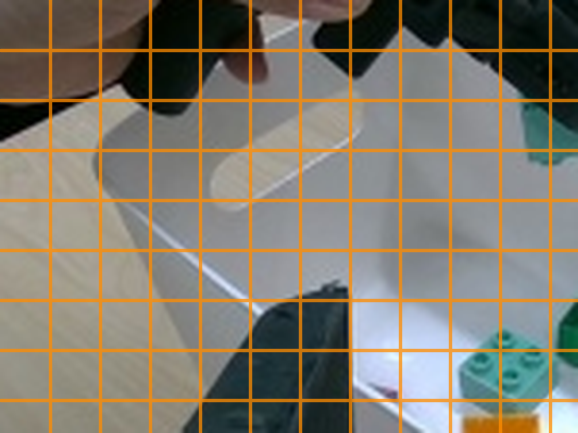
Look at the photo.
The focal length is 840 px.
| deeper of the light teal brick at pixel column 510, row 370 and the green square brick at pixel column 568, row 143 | the light teal brick |
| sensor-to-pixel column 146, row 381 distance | 41.8 centimeters |
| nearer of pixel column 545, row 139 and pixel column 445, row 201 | pixel column 545, row 139 |
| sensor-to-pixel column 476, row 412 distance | 35.4 centimeters |
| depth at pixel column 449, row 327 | 39.6 centimeters |
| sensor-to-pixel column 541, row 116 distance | 24.7 centimeters |
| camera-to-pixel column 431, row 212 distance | 42.6 centimeters |
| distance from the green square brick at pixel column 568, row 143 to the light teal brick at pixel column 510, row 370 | 12.7 centimeters |
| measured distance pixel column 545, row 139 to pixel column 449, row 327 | 16.4 centimeters |
